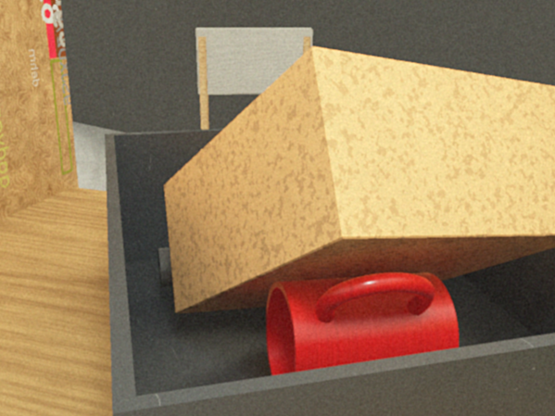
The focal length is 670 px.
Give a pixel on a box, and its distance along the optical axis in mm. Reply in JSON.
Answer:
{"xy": [373, 181], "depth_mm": 299}

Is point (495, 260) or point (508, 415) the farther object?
point (495, 260)

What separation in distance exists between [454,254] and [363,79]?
0.381ft

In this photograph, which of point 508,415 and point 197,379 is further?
point 197,379

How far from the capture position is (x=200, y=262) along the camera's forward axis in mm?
414

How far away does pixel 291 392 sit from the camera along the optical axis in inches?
8.83

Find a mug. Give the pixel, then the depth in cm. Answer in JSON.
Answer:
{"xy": [357, 320], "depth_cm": 34.7}

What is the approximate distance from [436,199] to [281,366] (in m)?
0.143

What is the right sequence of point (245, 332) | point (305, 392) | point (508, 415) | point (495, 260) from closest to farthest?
point (305, 392) → point (508, 415) → point (495, 260) → point (245, 332)

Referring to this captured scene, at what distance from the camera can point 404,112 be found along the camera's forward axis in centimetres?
32.1

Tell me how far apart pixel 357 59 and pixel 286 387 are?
0.539ft

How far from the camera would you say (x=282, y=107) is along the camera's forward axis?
0.328 meters

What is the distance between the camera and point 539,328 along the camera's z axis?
475 mm

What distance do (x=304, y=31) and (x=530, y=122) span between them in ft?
7.014

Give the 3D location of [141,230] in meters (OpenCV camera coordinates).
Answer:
(-0.122, 0.020, 0.605)

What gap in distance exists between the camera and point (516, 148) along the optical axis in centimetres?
35.5

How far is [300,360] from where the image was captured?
0.336 meters

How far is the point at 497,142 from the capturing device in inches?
13.72

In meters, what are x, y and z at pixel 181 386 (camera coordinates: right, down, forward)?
(-0.061, 0.113, 0.426)
